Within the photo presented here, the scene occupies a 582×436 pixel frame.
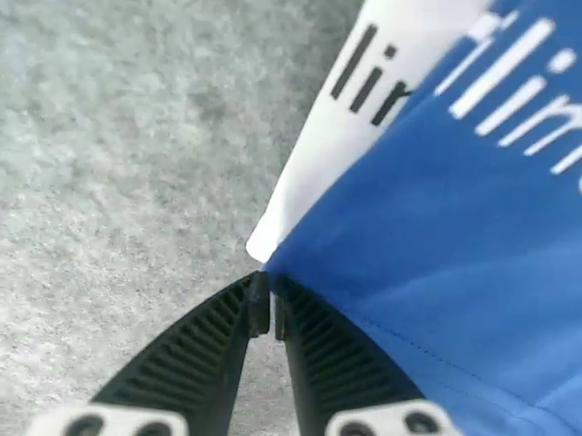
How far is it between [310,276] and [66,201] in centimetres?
9.3

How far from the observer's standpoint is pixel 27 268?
0.175 metres

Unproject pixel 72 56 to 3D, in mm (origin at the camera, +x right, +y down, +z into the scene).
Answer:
(-64, -45, 115)

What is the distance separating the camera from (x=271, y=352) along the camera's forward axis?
195mm

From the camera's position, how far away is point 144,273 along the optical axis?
16.9 cm

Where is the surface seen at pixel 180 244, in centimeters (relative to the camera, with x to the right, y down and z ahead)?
(-4.6, 1.0, 15.7)

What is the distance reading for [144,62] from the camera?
11.3 cm

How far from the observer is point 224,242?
0.154m

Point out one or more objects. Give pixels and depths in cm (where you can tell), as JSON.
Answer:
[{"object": "blue shirt", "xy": [455, 237]}, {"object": "white printed shirt", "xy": [365, 119], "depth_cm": 9.9}]

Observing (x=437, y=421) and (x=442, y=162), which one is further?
(x=442, y=162)

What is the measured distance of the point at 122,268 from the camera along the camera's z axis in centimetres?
16.9

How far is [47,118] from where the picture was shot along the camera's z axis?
0.128 m

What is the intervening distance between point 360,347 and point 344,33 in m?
0.078

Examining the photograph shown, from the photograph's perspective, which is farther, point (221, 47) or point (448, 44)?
point (221, 47)

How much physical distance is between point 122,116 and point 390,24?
83mm

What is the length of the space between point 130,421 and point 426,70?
0.295ft

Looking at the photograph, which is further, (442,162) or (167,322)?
(167,322)

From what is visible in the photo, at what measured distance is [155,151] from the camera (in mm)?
132
